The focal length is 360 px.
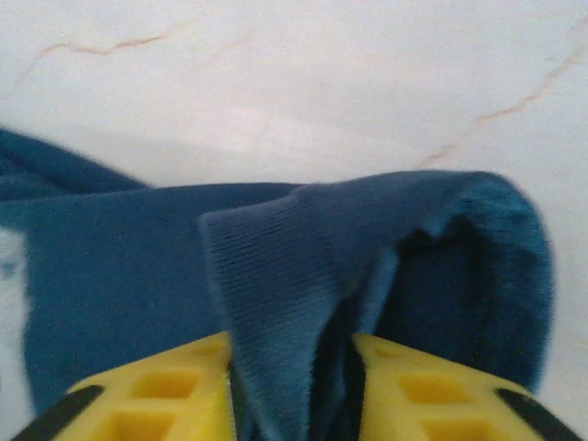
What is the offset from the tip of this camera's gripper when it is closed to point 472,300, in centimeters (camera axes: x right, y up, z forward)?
(5.4, 0.9, 1.5)

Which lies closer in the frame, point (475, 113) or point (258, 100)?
point (475, 113)

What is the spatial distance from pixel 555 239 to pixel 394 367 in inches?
2.81

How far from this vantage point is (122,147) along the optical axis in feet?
0.523

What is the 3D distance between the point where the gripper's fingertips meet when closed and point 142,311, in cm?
8.3

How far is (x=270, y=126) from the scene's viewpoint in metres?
0.136

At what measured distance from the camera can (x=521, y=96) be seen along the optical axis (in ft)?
0.359

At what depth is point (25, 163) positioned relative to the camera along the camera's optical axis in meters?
0.174

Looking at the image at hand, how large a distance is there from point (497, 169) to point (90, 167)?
0.164 meters

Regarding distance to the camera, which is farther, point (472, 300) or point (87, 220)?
point (87, 220)

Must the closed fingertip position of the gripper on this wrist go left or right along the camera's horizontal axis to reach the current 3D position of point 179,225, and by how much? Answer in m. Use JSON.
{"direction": "left", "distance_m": 0.047}

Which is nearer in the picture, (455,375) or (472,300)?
(455,375)

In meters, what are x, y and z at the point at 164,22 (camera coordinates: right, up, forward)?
(-0.054, 0.084, 0.153)

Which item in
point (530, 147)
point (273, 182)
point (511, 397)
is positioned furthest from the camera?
point (273, 182)

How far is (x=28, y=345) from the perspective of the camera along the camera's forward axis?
0.167 meters

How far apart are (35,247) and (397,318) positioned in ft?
0.525

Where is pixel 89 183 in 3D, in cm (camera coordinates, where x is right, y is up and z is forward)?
(-9.2, 1.7, 16.2)

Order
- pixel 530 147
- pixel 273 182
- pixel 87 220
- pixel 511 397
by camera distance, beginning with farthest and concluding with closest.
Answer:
pixel 87 220 > pixel 273 182 > pixel 530 147 > pixel 511 397

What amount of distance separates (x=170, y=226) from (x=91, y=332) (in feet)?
0.200

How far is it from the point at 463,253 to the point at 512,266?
14 mm

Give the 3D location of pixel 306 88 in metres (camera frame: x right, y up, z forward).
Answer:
(0.005, 0.048, 0.132)

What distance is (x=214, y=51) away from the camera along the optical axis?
0.145 m

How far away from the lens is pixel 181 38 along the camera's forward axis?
0.150 metres

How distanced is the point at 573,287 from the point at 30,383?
222 millimetres

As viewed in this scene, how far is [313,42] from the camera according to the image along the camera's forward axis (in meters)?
0.131

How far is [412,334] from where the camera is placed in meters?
0.115

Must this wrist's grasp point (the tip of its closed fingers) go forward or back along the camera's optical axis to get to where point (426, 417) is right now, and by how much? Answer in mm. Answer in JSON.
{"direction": "back", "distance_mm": 37}
